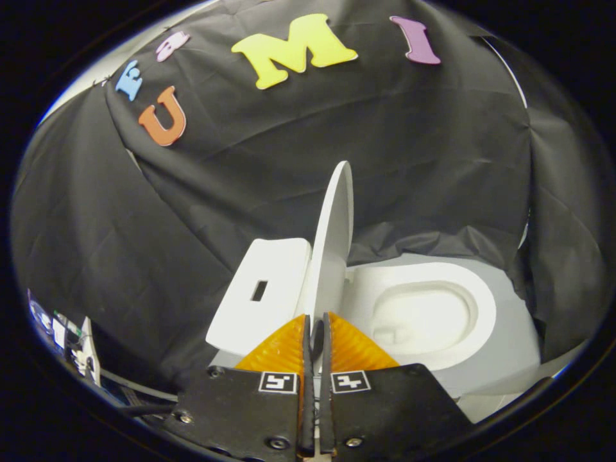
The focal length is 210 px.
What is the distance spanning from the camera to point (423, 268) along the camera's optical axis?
482 mm

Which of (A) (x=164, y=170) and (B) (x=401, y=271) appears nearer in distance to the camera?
(B) (x=401, y=271)

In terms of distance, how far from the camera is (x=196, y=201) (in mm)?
1045

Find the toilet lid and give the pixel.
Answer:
[333, 240]

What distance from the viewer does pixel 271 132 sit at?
0.729 meters

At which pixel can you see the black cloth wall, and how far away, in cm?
(416,160), 73.3 cm

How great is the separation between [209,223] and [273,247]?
29.58 inches

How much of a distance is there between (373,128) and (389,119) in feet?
0.258

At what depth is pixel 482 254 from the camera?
78.2cm

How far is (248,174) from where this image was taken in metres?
0.901

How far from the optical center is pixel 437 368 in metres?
0.263

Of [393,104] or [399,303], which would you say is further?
[393,104]

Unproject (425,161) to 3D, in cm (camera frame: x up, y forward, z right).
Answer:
(34.2, 72.4, 49.3)

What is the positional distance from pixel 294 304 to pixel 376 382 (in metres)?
0.367

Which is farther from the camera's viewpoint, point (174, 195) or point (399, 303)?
point (174, 195)

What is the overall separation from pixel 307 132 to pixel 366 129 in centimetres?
22.9

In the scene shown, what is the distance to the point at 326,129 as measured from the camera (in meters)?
0.695

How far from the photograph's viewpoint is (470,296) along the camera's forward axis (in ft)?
1.155

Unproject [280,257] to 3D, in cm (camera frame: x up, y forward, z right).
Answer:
(-7.7, 52.0, -7.0)
